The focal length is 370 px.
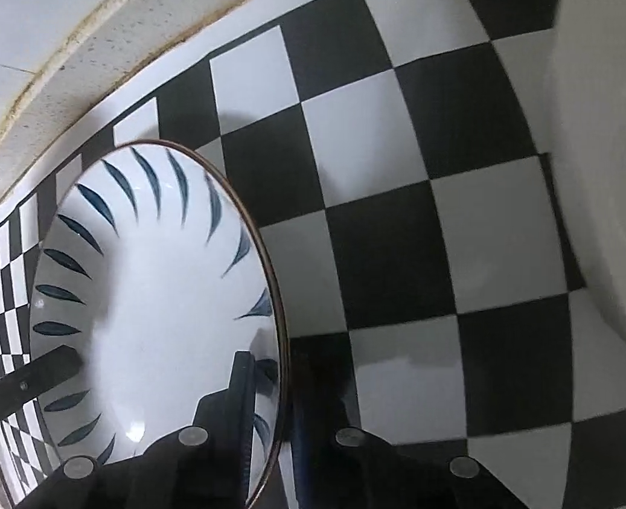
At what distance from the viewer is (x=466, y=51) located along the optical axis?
0.363 ft

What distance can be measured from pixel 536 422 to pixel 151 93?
0.228 meters

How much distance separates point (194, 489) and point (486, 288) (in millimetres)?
101

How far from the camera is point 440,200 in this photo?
0.385ft

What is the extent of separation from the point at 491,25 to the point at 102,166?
176 mm

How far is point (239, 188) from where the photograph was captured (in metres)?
0.150

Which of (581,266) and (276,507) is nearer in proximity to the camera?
(581,266)

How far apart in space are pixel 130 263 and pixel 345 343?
11.3 centimetres

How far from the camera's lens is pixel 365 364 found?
0.420 ft

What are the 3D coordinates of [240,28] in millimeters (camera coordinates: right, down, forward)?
(-31, -107, 150)

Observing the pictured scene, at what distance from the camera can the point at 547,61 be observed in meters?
0.098

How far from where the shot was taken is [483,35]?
0.107m

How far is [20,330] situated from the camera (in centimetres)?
25.7

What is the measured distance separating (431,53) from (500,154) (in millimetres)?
44

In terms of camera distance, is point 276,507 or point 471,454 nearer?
point 471,454

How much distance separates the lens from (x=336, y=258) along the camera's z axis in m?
0.133

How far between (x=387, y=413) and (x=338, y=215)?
0.240 ft

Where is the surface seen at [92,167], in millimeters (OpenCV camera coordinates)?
(-105, -43, 154)

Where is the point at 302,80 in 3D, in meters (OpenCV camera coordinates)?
(-0.003, -0.069, 0.138)

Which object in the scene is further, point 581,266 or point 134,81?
point 134,81

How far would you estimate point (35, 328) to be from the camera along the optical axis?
177 mm
